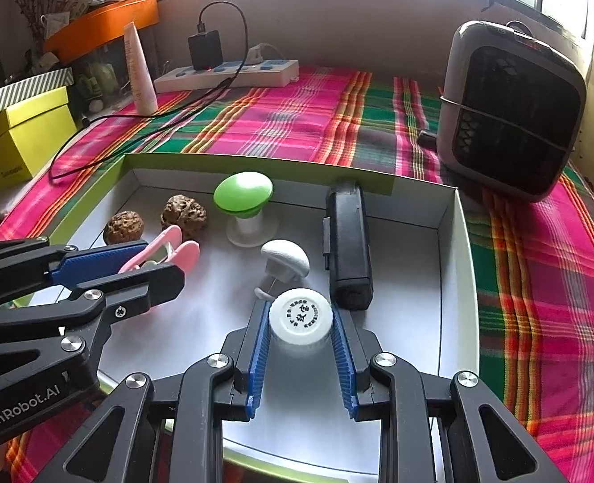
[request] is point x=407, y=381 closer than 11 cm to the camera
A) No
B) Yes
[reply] B) Yes
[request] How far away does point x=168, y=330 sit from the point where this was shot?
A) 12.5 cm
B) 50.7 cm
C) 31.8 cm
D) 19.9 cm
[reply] A) 12.5 cm
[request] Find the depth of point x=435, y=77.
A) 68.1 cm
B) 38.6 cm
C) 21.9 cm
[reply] B) 38.6 cm
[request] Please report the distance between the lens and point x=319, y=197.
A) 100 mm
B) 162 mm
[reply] B) 162 mm
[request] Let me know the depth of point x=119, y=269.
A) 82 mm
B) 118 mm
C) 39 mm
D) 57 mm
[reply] B) 118 mm
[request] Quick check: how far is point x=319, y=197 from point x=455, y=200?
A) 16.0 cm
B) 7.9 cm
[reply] B) 7.9 cm
